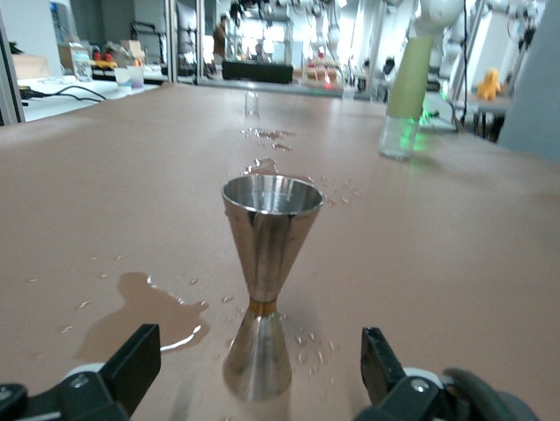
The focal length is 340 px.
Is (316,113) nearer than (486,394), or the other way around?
(486,394)

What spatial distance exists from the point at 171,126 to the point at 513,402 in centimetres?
84.9

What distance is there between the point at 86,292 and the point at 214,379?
5.10 inches

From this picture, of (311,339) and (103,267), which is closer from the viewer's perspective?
(311,339)

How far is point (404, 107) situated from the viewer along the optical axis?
26.87 inches

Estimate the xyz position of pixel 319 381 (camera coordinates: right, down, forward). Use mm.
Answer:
(24, 103, 204)

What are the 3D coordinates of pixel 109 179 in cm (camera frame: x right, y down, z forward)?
(-23.7, -4.4, 47.6)

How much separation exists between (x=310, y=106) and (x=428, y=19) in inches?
20.33

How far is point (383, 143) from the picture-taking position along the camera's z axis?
74.0cm

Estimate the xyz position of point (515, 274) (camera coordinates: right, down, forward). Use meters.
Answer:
(0.234, 0.064, 0.335)

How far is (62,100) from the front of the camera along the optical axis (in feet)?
3.555

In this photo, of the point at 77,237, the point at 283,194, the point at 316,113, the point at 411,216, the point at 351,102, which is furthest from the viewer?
the point at 351,102

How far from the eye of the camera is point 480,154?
0.838 meters

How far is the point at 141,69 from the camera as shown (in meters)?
1.600

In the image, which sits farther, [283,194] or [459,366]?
[459,366]

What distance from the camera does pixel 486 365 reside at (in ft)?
0.741

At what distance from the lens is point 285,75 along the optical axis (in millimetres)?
2338

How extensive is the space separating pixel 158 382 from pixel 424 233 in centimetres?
32.5

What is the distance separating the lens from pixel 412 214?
0.452 meters

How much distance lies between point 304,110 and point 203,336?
1.165 metres

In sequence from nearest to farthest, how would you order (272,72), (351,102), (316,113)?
1. (316,113)
2. (351,102)
3. (272,72)

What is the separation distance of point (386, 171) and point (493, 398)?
1.858 feet

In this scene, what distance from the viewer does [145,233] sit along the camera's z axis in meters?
0.346
